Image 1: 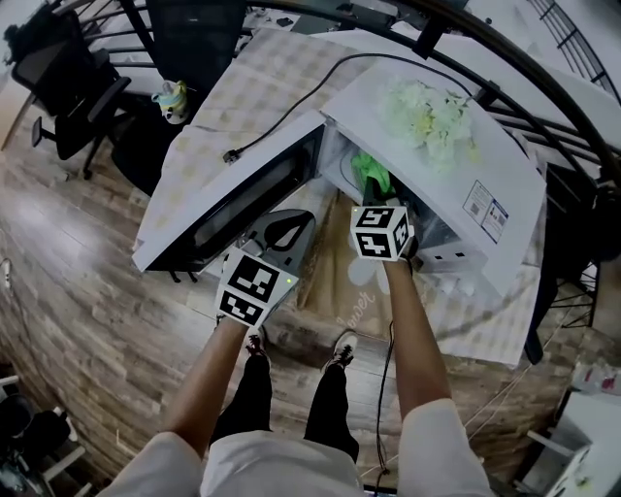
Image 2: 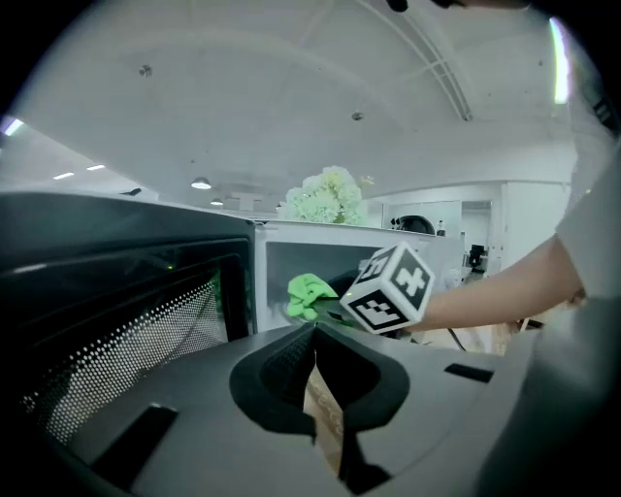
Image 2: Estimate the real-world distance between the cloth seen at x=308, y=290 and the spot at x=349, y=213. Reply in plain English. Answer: In the real scene, the cloth seen at x=308, y=290 and the spot at x=349, y=213 are separated by 159 mm, point to point.
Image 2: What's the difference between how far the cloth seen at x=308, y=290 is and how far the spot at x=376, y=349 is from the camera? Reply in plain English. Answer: The camera's distance to the cloth seen at x=308, y=290 is greater than its distance to the spot at x=376, y=349 by 203 mm.
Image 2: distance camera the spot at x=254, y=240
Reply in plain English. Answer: From the look of it, the spot at x=254, y=240 is 190 mm from the camera.
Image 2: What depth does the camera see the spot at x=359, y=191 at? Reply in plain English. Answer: The z-distance from the camera to the spot at x=359, y=191 is 251 mm.
